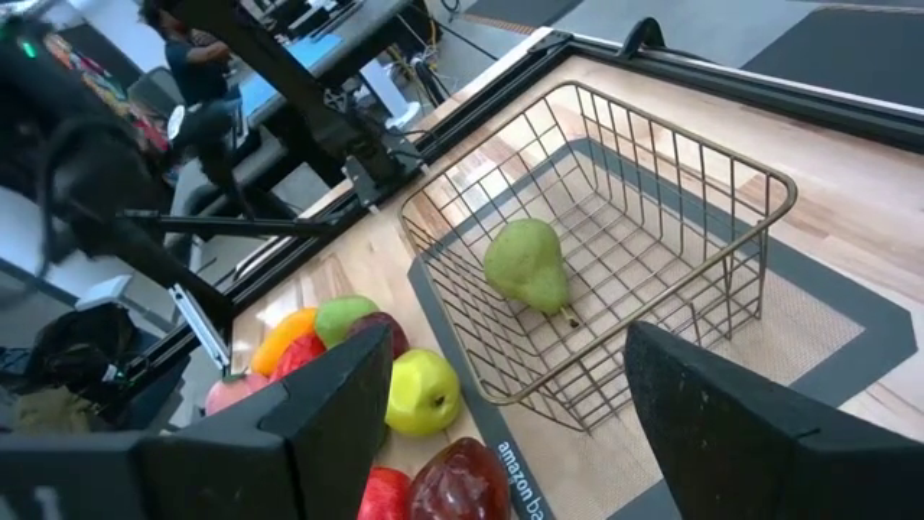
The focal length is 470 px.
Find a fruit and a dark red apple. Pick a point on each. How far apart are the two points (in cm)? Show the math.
Fruit: pixel (425, 399), depth ~ 40.2 cm
Dark red apple: pixel (459, 491), depth ~ 31.0 cm
Difference in the image plane ~ 4.8 cm
Depth difference = 40.2 - 31.0 = 9.2 cm
Total distance = sqrt(difference in the image plane**2 + depth difference**2) = sqrt(4.8**2 + 9.2**2) = 10.4 cm
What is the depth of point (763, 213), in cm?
40.3
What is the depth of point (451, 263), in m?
0.584
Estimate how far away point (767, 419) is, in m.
0.064
